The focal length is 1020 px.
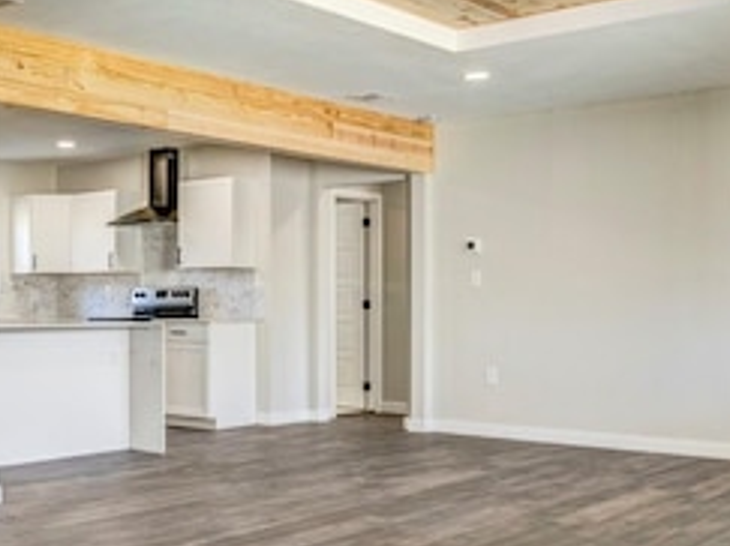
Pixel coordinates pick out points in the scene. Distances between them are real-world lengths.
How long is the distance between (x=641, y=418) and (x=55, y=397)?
4043 mm

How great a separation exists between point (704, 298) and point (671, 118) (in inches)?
49.0

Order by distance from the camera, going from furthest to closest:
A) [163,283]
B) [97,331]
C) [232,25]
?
[163,283], [97,331], [232,25]

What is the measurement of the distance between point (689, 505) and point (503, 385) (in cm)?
271

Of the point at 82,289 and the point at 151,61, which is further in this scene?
the point at 82,289

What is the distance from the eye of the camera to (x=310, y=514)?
498 centimetres

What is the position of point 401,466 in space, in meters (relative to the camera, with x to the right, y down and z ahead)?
(0.19, 1.21, 6.55)

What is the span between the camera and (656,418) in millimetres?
7515

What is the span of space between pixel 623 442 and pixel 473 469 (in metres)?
1.58

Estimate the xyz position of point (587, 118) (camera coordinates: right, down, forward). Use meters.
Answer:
(1.54, -1.12, 7.82)

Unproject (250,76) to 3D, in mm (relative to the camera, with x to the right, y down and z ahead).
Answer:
(-720, -1217, 6286)

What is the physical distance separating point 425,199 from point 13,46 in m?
4.24

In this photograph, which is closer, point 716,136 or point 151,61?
point 151,61

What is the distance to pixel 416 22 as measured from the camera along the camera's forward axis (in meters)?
5.61

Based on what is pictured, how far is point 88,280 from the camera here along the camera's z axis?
31.6ft

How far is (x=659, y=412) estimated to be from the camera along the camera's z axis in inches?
295

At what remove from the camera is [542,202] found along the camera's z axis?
802 cm

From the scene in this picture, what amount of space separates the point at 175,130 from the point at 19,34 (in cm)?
125

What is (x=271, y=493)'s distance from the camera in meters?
5.49

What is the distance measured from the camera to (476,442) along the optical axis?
25.5ft

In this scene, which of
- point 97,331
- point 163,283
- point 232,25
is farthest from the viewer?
point 163,283

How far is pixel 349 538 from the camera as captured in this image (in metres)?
4.50
